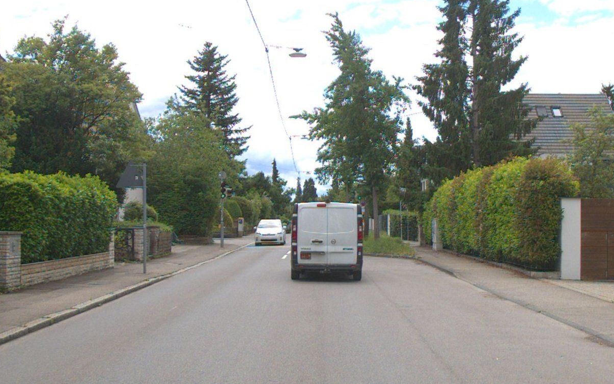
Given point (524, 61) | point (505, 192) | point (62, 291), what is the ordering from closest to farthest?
point (62, 291)
point (505, 192)
point (524, 61)

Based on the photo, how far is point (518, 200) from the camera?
22.4 m

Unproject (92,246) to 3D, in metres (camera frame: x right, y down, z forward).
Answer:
(-5.79, 1.42, 22.52)

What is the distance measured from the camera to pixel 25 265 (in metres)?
17.6

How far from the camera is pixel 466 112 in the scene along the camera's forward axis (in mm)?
44751

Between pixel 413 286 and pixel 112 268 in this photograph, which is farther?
pixel 112 268

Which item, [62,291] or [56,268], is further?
[56,268]

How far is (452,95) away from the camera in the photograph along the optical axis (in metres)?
42.9

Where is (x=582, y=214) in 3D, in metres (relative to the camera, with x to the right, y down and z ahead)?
(7.33, 0.58, 21.57)

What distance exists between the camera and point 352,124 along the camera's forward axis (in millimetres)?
37986

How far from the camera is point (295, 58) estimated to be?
1014 inches

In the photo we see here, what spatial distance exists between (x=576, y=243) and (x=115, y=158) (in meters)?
19.2

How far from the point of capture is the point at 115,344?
417 inches

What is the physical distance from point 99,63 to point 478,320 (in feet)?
82.4

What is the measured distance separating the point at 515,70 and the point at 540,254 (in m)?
22.9

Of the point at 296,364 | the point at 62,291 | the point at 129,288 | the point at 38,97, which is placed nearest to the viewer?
the point at 296,364

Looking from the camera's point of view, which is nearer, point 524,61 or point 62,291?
point 62,291

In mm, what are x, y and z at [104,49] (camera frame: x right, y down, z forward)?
(-8478, -5669, 35215)

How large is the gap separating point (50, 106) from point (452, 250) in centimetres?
1753

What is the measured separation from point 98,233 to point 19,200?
527cm

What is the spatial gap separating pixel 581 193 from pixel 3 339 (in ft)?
63.5

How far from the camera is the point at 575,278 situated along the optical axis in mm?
21499

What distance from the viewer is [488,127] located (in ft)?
133
